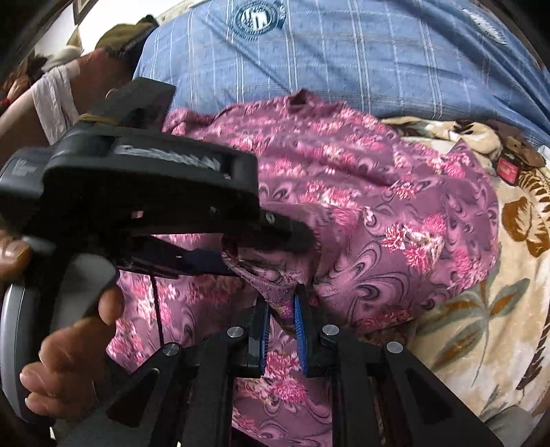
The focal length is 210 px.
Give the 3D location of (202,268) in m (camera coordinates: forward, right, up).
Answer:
(0.162, -0.062, -0.027)

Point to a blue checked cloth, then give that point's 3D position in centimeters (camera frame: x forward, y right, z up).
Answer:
[344, 62], at (31.6, 13.6, 35.9)

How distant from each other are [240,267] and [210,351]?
0.057 meters

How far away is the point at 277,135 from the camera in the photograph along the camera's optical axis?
0.965ft

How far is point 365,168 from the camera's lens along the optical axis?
0.215 metres

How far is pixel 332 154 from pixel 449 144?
0.254 m

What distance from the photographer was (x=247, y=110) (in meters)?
0.425

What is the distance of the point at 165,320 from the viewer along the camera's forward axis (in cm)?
18.4

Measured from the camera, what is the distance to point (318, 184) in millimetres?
229

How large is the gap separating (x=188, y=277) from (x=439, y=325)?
0.242 meters

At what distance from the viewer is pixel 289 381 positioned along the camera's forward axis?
140 millimetres

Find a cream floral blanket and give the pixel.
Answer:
[481,309]

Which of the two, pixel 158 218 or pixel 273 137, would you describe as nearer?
pixel 158 218

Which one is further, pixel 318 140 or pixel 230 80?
pixel 230 80

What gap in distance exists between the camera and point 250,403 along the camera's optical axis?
0.137 meters

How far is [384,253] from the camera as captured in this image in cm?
13.5

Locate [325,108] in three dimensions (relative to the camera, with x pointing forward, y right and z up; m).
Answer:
(0.330, 0.084, 0.231)

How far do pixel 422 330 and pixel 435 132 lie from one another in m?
0.358

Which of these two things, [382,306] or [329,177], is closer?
[382,306]
